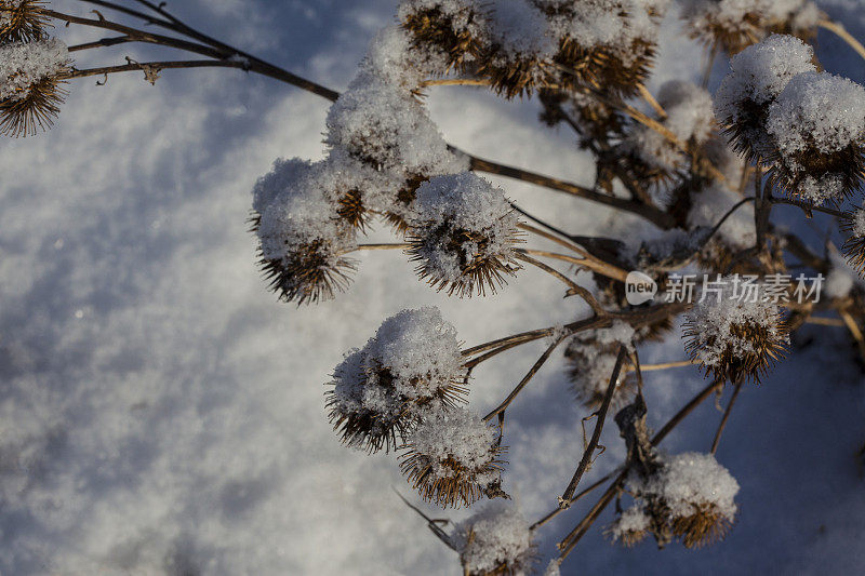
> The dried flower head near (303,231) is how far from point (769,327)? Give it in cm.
10.3 cm
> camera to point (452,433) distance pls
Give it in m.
0.173 m
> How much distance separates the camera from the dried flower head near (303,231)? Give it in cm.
19.2 cm
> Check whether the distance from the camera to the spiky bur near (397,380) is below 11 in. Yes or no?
yes
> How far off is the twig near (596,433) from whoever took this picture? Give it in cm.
18.9 cm
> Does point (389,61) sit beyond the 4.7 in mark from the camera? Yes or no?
yes
